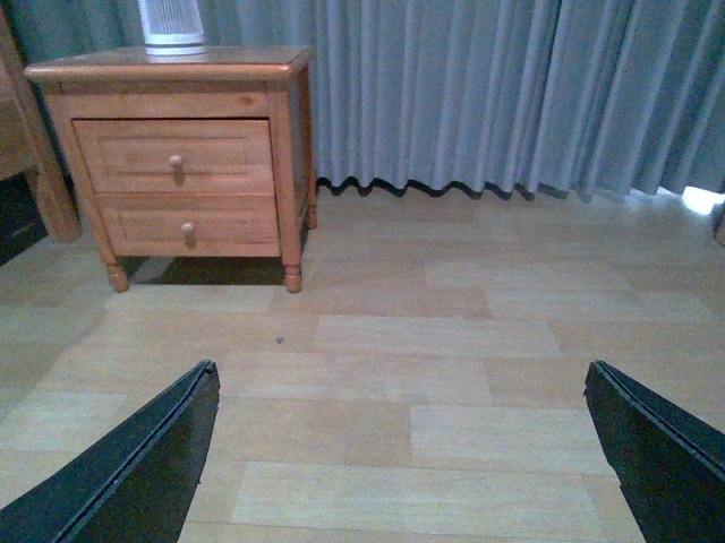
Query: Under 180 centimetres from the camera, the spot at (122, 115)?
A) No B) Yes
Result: B
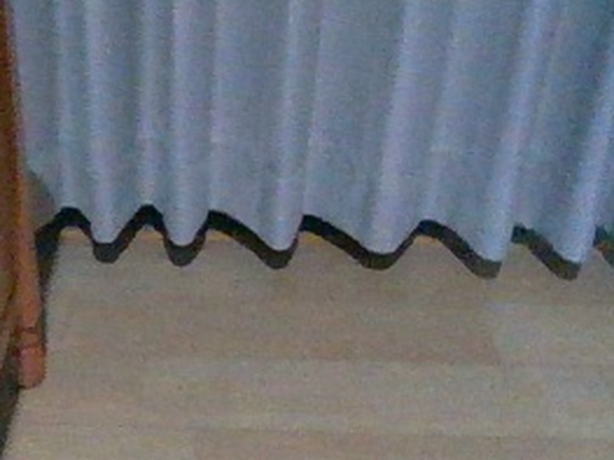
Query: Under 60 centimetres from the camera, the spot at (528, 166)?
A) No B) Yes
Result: A
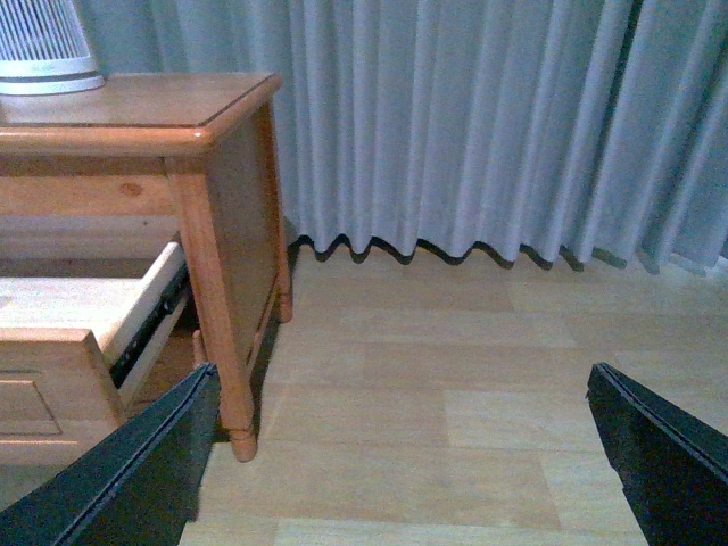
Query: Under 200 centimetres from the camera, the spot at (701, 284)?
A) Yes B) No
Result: A
